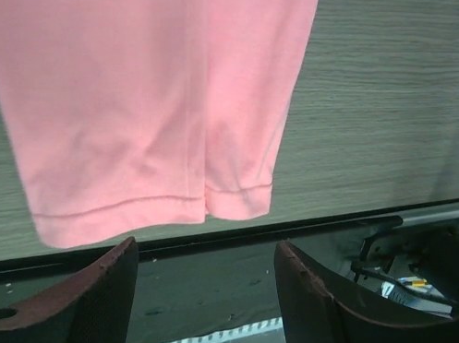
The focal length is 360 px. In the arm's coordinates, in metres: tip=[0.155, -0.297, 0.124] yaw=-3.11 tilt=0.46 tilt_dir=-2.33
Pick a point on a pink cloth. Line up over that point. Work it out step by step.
Pink cloth: at (145, 92)
Spot straight below the gripper: (152, 146)
Gap right in the image ≈ -0.001 m
Gap up in the image ≈ 0.036 m
Image right, in the arm's axes = (cos(yaw), sin(yaw)) = (cos(-3.11), sin(-3.11)) = (-1.000, -0.032)
Image up, in the arm's axes = (-sin(yaw), cos(yaw)) = (0.032, -1.000)
Move = gap right × image right + gap up × image up = -0.001 × (-1.000, -0.032) + 0.036 × (0.032, -1.000) = (0.002, -0.036) m
Target = tip + move = (0.155, -0.297) + (0.002, -0.036) = (0.157, -0.333) m
Length of the move = √(0.002² + (-0.036)²) = 0.036 m
Lined up already (within 0.02 m)? 0.036 ≥ 0.02, so no
